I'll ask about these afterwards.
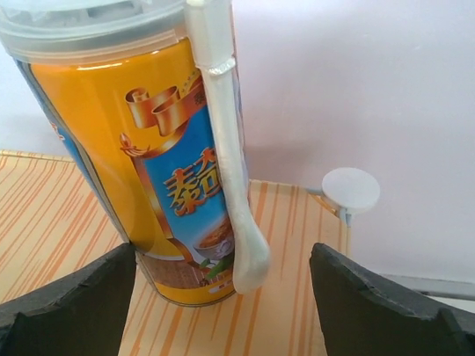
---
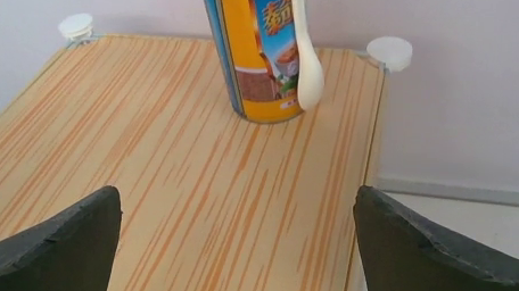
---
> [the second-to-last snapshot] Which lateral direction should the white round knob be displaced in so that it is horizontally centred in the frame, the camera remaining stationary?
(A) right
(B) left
(B)
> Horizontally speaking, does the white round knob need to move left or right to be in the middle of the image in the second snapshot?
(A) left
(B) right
(A)
